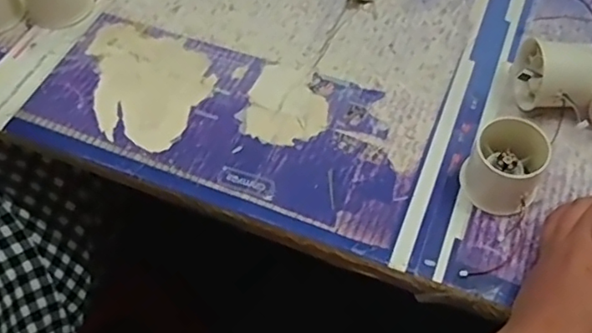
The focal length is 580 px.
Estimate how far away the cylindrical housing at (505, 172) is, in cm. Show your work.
Opposite edges: (529, 120), (481, 211)
Real size: about 7.5 cm
Apparent size = sqrt((529 - 481)^2 + (211 - 120)^2) = 103 px
Depth = focal length * real size / apparent size = 580 * 7.5 / 103 = 42.2 cm
